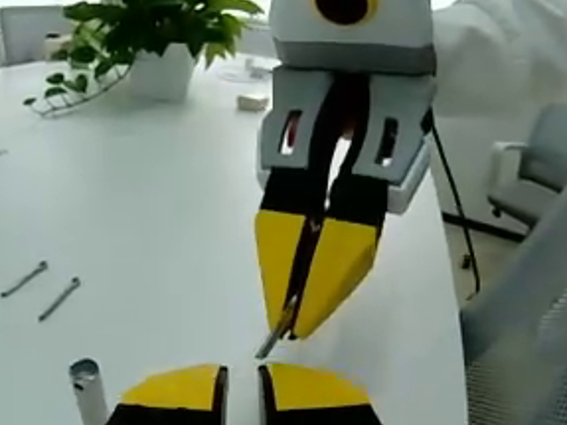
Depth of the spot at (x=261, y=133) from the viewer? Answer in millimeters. Somewhere near 188 millimeters.
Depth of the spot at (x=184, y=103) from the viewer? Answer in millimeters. Somewhere near 849 millimeters.
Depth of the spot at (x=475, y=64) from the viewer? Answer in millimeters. Somewhere near 238 millimeters.
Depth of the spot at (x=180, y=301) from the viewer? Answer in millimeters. Somewhere near 299 millimeters.
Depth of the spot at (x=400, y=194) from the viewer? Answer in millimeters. Somewhere near 166 millimeters.
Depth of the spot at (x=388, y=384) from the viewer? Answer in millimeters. Somewhere near 258 millimeters.
